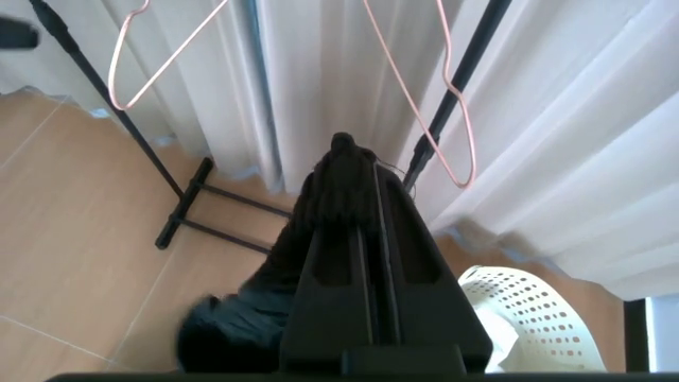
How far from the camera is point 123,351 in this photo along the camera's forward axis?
1141 millimetres

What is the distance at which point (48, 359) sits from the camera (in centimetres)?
111.4

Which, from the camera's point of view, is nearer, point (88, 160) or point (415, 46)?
point (415, 46)

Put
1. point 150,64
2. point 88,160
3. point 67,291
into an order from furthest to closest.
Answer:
1. point 88,160
2. point 67,291
3. point 150,64

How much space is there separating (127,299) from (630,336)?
5.825ft

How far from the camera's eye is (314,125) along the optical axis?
3.397 ft

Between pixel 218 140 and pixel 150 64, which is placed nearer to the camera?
pixel 150 64

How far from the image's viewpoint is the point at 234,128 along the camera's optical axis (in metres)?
1.203

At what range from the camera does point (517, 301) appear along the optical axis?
3.653 feet

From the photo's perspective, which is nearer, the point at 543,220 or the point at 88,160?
the point at 543,220

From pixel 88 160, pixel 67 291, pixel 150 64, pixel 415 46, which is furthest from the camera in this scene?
pixel 88 160

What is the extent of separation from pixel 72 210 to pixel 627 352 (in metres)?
2.114

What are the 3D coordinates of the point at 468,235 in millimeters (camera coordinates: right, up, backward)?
(489, -164, -1306)

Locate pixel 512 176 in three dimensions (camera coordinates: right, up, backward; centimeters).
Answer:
(47.6, 4.1, -94.5)

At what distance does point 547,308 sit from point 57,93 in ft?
6.789

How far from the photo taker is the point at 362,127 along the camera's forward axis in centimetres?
98.6

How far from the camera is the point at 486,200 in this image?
1.088 meters

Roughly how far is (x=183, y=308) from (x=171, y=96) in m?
0.729

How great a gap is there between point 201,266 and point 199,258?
0.110 ft

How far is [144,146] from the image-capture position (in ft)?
3.387

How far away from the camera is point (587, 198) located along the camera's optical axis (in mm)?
884

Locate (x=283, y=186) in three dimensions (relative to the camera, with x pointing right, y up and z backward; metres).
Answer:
(-0.226, 0.022, -1.432)

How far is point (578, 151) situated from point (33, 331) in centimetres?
168.5
